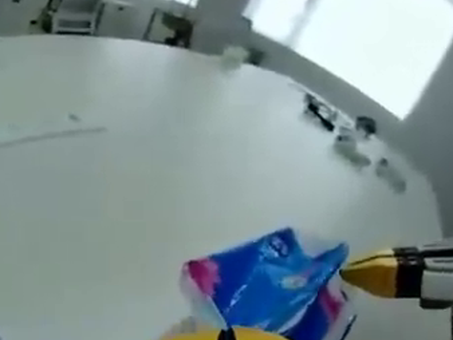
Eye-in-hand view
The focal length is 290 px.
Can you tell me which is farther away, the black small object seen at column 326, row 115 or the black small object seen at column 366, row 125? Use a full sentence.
Out of the black small object seen at column 326, row 115 and the black small object seen at column 366, row 125, the one further from the camera is the black small object seen at column 366, row 125.

